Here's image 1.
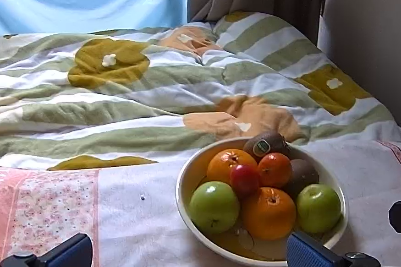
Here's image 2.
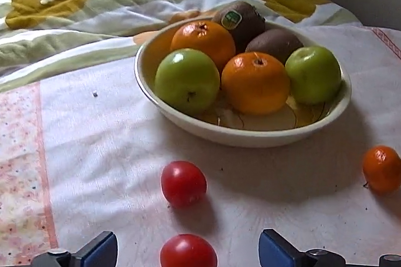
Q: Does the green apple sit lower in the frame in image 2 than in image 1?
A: No
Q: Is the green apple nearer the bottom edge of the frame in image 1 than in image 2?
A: Yes
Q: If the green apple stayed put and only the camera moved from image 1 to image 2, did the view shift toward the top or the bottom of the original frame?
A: The bottom
